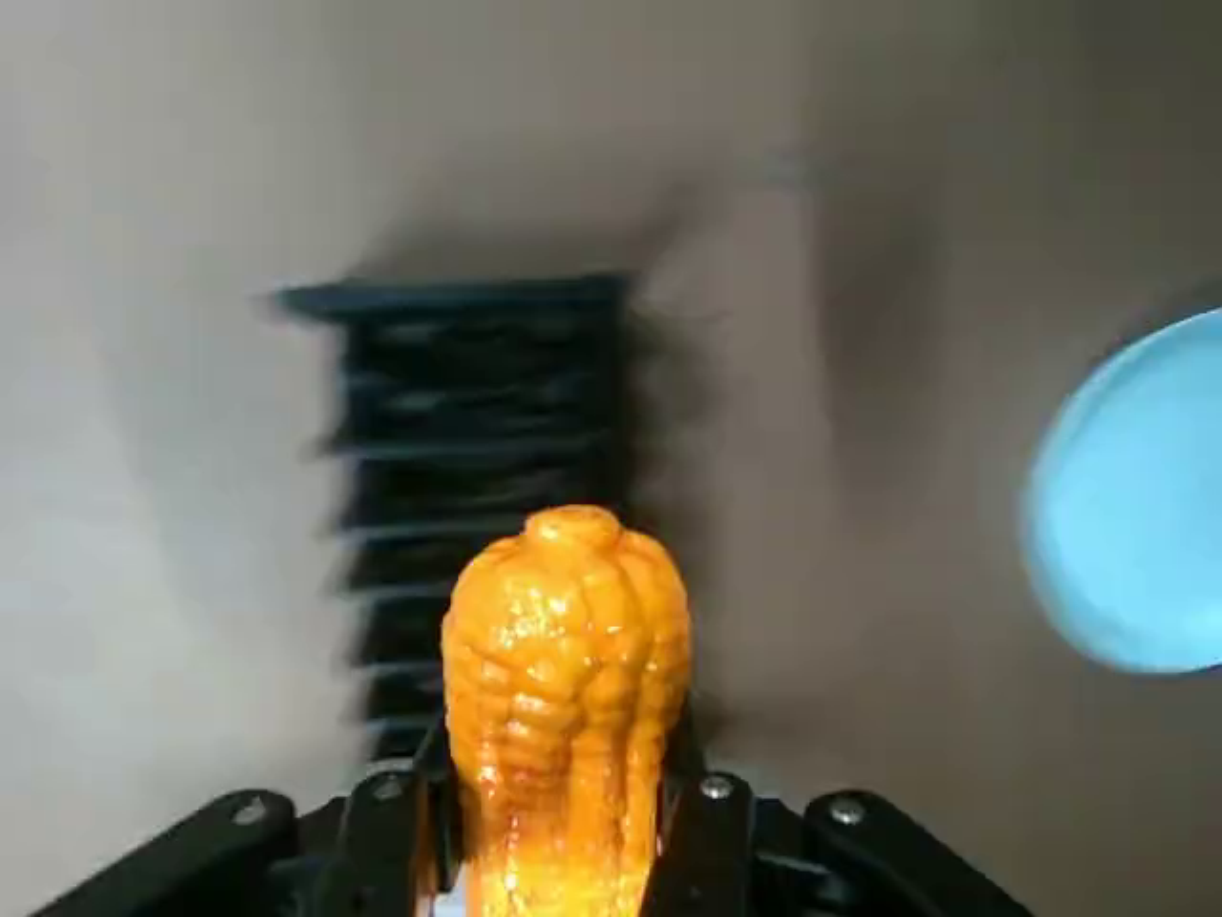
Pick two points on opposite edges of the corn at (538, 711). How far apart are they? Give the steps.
Physical size ≈ 3.8 cm
Opposite edges: (447, 711), (676, 711)
Size in pixels = 676 - 447 = 229 px
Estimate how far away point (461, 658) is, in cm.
11.9
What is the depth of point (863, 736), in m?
0.39
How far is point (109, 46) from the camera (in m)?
0.28
